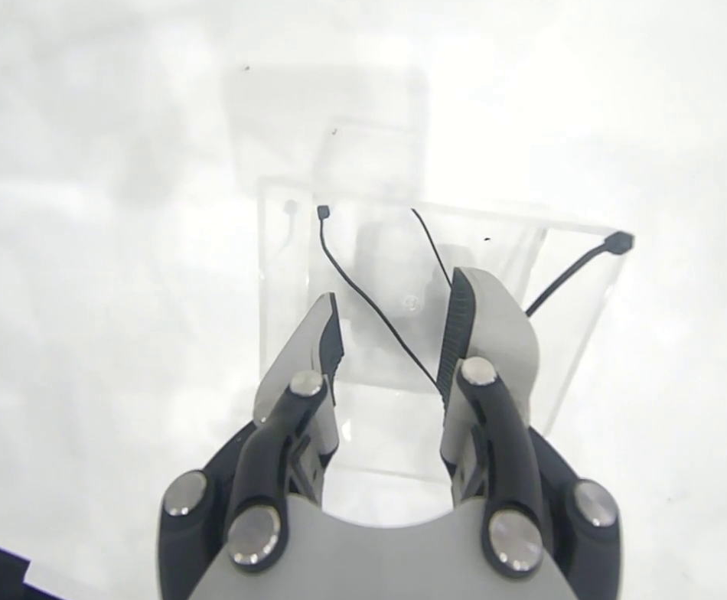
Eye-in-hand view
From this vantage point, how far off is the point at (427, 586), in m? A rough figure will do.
Approximately 0.06 m
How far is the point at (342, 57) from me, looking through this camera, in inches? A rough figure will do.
Approximately 4 in
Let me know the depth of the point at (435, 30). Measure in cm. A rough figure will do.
Approximately 10 cm
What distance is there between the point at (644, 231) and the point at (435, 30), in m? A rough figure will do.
Approximately 0.10 m
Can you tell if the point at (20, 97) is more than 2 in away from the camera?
Yes
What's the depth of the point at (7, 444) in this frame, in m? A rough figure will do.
Approximately 0.19 m
